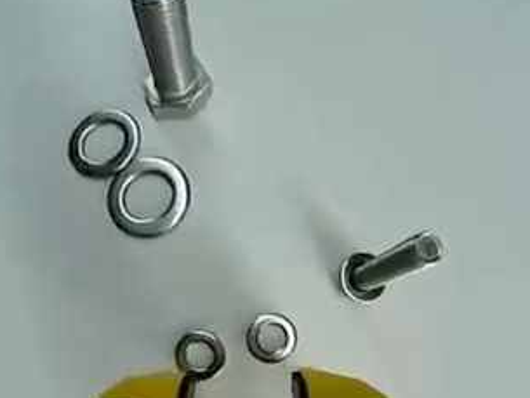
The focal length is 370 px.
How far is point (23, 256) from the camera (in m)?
0.148
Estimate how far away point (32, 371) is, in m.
0.132
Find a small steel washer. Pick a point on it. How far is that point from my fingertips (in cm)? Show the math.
Where the fingertips would meet: at (260, 360), depth ≈ 12.8 cm
Small steel washer: at (197, 338), depth ≈ 13.6 cm
Ahead = object depth - fingertip depth = 13.6 - 12.8 = 0.8 cm
Right of the fingertips ≈ -2.4 cm
Down from the fingertips ≈ -0.6 cm
Distance = √(ahead² + right² + down²) = √(0.8² + (-2.4)² + (-0.6)²) = 2.6 cm
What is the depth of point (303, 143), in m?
0.162
